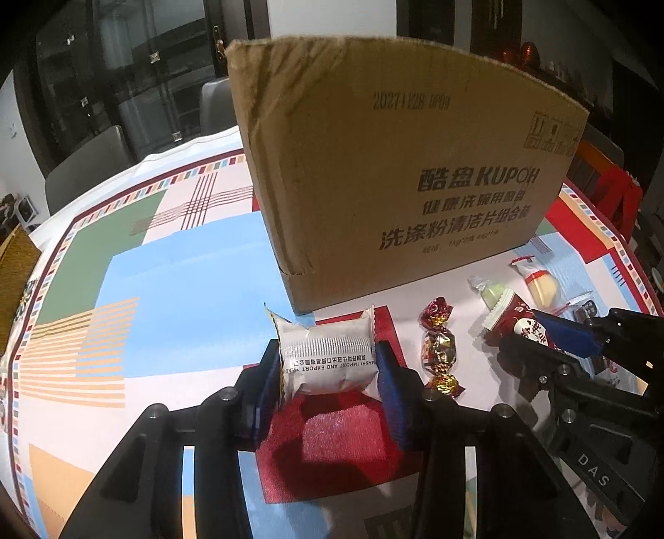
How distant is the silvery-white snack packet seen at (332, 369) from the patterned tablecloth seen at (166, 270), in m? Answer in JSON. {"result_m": 0.182}
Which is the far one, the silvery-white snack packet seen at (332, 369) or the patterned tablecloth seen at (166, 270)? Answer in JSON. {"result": "patterned tablecloth"}
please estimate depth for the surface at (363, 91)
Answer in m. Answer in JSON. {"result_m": 0.063}
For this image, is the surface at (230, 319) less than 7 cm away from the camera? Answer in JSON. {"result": false}
